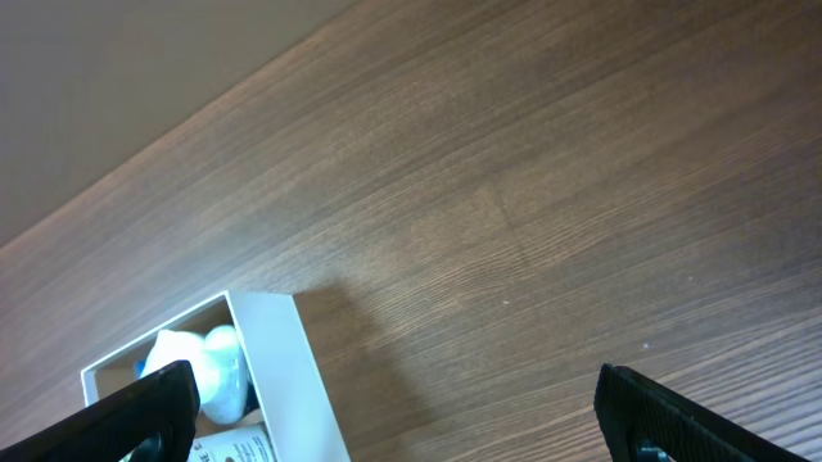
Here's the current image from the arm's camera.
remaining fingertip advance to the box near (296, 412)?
193 millimetres forward.
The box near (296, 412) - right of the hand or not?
No.
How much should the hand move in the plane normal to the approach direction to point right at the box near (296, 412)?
99 millimetres left and 227 millimetres down.
